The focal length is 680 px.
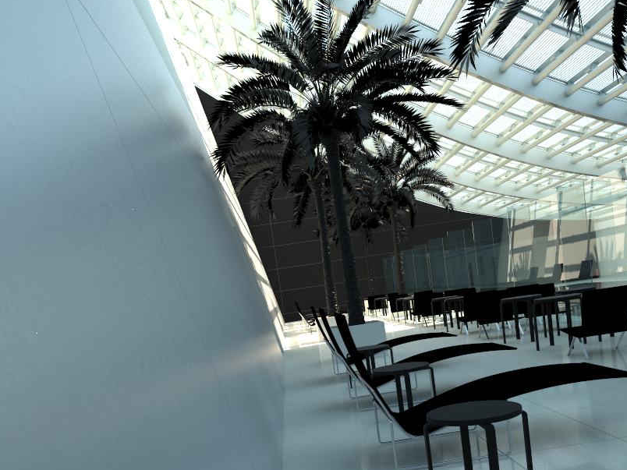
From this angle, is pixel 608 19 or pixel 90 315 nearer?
pixel 90 315

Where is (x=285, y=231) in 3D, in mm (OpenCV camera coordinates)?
(-1550, -120, 37968)

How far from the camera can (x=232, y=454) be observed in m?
3.15

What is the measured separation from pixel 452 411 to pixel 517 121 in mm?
21503

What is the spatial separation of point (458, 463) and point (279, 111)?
3094 cm

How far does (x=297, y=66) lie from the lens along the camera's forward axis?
41.5 ft

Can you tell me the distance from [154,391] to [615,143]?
2308 cm

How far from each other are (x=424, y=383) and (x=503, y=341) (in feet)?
14.0

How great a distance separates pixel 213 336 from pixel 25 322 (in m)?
2.91

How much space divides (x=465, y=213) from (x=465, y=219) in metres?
0.29

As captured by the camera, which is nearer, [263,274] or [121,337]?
[121,337]

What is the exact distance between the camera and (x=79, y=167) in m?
2.49

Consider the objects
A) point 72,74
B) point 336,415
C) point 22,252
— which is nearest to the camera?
point 22,252

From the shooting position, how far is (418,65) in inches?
554

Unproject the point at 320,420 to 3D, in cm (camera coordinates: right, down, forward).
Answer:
(7, 193, 694)

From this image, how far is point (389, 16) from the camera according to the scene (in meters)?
19.7

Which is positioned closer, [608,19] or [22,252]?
[22,252]

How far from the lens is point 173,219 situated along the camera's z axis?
4.66m

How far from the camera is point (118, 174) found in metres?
3.24

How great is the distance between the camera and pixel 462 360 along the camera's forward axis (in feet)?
33.8

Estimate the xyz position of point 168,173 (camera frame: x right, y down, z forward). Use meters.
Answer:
(-1.13, -0.46, 5.54)

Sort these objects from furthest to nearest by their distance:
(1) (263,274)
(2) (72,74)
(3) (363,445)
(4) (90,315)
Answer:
(1) (263,274) > (3) (363,445) > (2) (72,74) > (4) (90,315)

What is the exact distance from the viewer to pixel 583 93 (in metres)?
19.8
